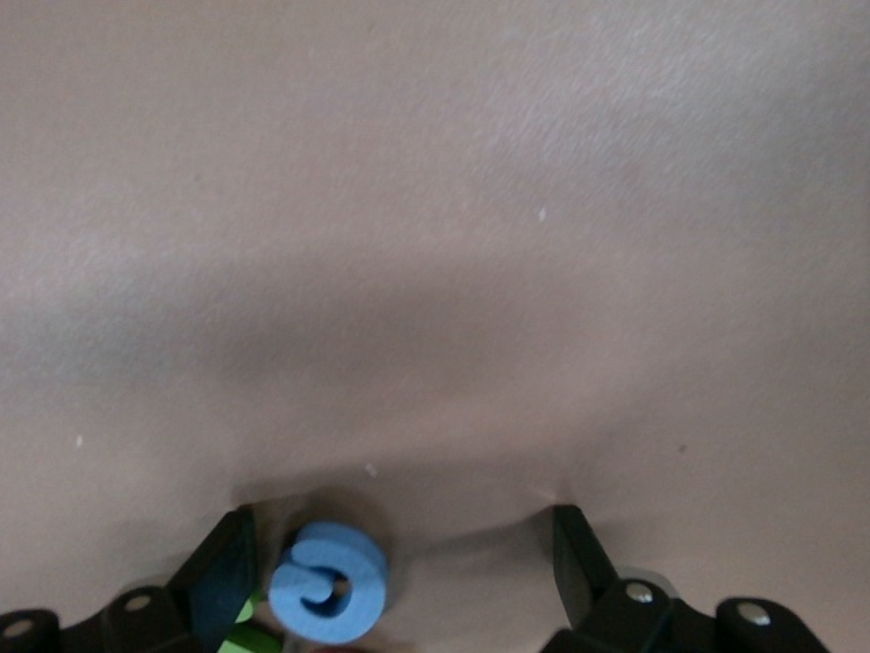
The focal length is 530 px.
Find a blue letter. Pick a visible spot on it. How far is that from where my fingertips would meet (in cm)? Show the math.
Where the fingertips would meet: pixel (403, 520), depth ≈ 16.4 cm
Blue letter: pixel (329, 581), depth ≈ 14.0 cm
Ahead = object depth - fingertip depth = 14.0 - 16.4 = -2.4 cm
Right of the fingertips ≈ -1.8 cm
Down from the fingertips ≈ 0.8 cm
Distance = sqrt(ahead^2 + right^2 + down^2) = sqrt((-2.4)^2 + (-1.8)^2 + 0.8^2) = 3.1 cm
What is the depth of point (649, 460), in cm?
13.9
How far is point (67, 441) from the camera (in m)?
0.143
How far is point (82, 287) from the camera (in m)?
0.134
